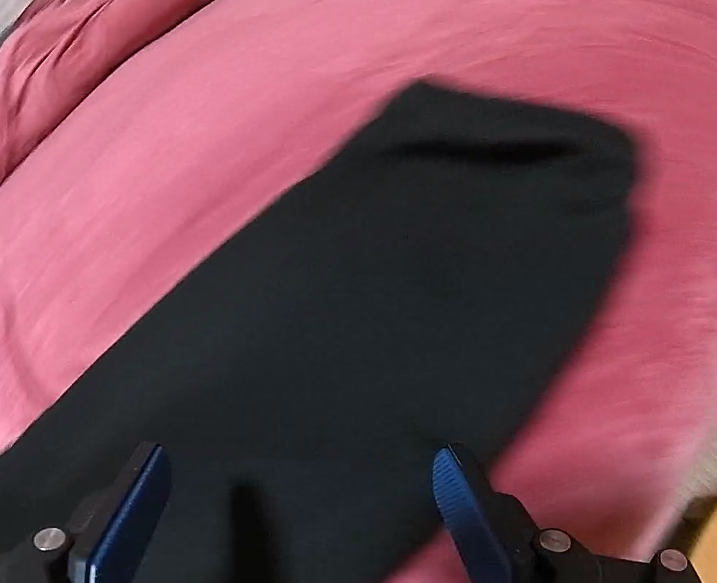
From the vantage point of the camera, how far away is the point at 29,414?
0.26 metres

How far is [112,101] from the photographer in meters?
0.71

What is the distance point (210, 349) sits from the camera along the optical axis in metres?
0.21

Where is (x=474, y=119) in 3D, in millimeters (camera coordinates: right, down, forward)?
(69, -100, 241)

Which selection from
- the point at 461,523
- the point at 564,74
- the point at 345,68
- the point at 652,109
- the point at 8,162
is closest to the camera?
the point at 461,523

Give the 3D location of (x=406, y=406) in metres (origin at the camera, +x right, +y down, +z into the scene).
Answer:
(0.018, 0.042, 0.159)

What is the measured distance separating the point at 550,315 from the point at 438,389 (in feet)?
0.17

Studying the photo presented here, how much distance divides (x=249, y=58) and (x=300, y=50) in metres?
0.09

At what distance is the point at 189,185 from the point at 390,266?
0.21 metres

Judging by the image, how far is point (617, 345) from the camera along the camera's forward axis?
14.1 centimetres

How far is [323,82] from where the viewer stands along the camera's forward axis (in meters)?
0.35

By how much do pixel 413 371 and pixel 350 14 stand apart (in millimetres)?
448

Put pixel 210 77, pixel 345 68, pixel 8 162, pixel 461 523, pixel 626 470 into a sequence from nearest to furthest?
pixel 461 523 < pixel 626 470 < pixel 345 68 < pixel 210 77 < pixel 8 162

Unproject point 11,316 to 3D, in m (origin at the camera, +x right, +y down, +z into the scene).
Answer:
(-0.358, 0.019, 0.363)

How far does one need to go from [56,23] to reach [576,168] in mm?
1468

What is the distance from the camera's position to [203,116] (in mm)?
421

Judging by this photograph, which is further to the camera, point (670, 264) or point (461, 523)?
point (670, 264)

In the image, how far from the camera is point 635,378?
0.432ft

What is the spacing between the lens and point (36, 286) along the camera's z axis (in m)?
0.37

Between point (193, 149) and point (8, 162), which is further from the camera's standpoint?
point (8, 162)

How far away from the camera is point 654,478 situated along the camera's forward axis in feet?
0.36

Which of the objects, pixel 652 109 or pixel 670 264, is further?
pixel 652 109

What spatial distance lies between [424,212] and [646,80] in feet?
0.60
